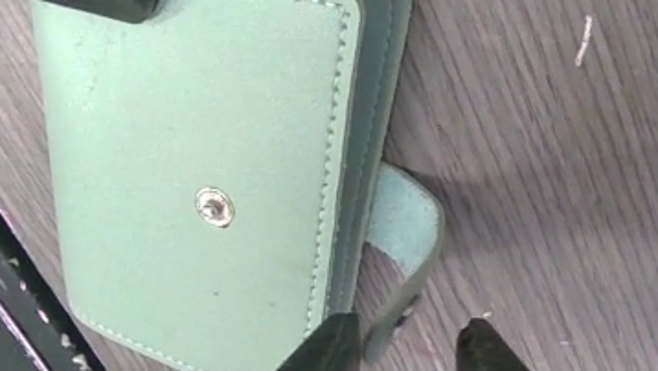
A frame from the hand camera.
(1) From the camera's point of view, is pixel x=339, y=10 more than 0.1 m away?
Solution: yes
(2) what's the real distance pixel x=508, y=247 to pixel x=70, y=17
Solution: around 0.102 m
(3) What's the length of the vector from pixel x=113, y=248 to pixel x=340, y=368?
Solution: around 0.088 m
